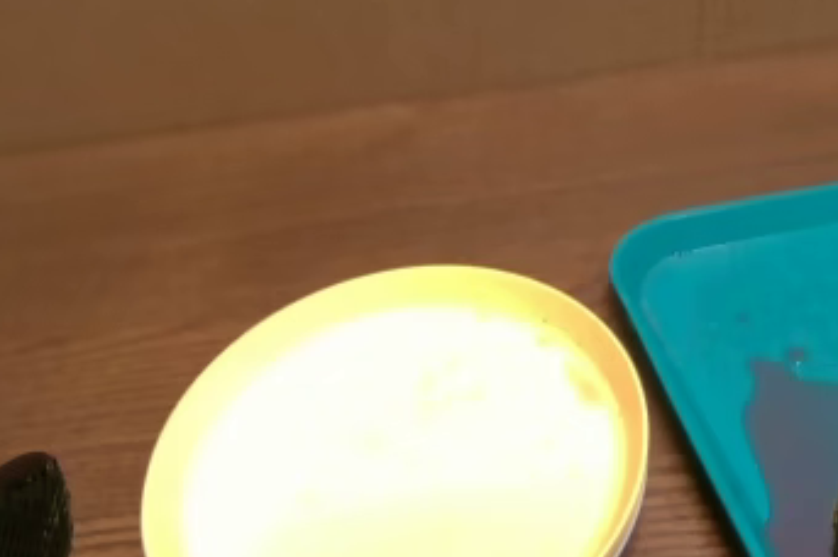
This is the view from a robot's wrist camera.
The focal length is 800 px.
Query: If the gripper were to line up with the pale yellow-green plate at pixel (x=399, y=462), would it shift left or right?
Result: It's left for the pale yellow-green plate.
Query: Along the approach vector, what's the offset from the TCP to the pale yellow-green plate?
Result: Roughly 15.8 cm ahead of the tips.
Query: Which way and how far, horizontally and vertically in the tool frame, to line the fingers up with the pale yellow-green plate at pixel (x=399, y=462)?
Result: Move 2.1 cm to the left and 14.3 cm down.
